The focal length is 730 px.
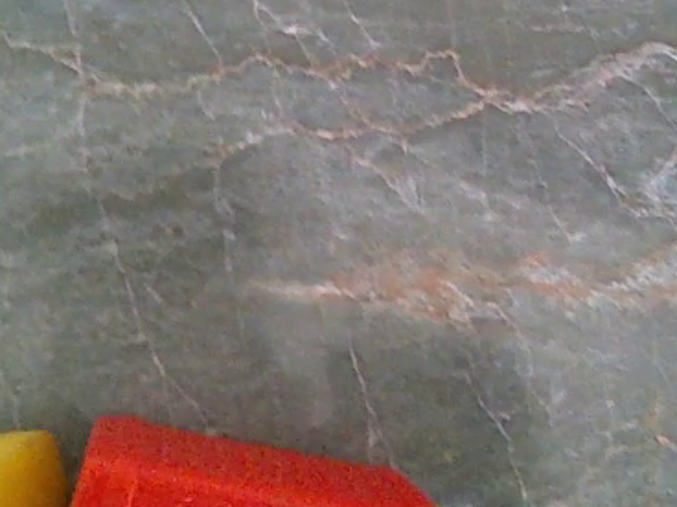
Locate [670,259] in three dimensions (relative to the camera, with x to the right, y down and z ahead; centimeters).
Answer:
(5.7, 0.1, 12.2)

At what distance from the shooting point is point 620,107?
0.389 ft

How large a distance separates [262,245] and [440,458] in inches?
1.70

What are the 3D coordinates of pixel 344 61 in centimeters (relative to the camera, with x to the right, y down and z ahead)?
(0.1, -2.9, 10.7)

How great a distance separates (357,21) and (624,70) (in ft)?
0.155

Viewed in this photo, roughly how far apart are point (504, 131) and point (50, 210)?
6.8 centimetres

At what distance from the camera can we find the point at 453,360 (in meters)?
0.113

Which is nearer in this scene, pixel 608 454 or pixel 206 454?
pixel 206 454

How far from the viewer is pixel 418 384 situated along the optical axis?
0.366 ft

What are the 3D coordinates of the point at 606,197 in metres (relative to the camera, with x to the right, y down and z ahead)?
(0.045, -0.009, 0.118)

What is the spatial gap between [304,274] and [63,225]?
0.110 feet

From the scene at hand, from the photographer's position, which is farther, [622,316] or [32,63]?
[622,316]

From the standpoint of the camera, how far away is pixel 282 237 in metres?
0.106

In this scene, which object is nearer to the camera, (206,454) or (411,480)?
(206,454)

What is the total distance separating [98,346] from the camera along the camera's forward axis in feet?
0.328

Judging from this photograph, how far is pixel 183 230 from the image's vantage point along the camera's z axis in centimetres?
10.2

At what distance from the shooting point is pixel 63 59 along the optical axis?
0.097 meters

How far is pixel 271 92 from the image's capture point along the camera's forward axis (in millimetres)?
104

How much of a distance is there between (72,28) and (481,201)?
0.064 meters

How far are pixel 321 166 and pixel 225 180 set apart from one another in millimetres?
14

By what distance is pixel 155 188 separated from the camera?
101 millimetres
